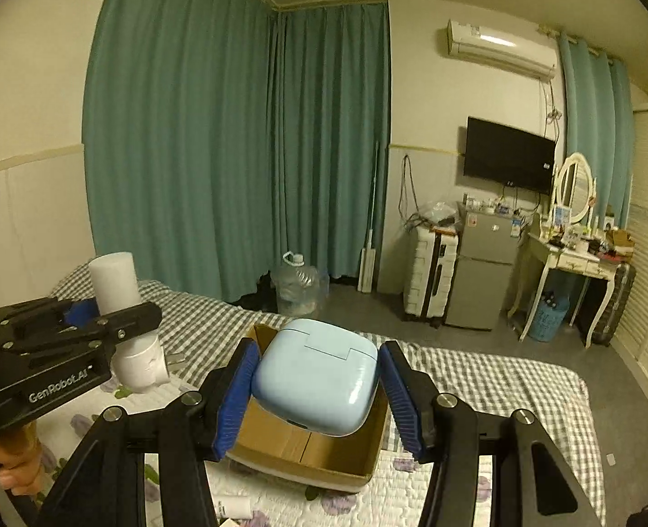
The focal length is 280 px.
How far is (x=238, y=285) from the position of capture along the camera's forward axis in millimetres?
1904

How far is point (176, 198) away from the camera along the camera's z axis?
125.6 cm

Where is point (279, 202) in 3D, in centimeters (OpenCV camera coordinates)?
(-35.7, -49.5, 223.7)

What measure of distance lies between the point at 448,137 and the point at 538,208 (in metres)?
0.865

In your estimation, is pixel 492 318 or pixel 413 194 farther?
pixel 413 194

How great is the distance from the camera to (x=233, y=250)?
70.88 inches

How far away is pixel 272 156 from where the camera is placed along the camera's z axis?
2103mm

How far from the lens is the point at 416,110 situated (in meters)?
1.736

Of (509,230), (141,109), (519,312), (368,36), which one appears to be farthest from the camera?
(519,312)

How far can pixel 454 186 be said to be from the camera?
5.948 ft

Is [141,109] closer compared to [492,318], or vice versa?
[141,109]

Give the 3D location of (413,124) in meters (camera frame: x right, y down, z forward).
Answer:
(0.650, -1.003, 1.779)

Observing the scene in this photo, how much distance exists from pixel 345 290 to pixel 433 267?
86.2cm

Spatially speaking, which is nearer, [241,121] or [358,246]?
[241,121]

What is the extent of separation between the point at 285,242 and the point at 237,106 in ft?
3.882

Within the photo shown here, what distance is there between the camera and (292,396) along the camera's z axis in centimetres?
9.4

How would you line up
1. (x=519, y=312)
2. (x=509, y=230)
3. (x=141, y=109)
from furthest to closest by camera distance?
1. (x=519, y=312)
2. (x=509, y=230)
3. (x=141, y=109)

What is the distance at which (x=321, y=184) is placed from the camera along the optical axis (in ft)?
6.979

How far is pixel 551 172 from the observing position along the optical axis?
4.798 ft

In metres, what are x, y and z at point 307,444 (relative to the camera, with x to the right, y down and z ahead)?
(-0.024, 0.266, 0.353)

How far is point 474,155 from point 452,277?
0.868 metres

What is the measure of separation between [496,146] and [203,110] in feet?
6.142

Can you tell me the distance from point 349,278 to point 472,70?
2.008 m
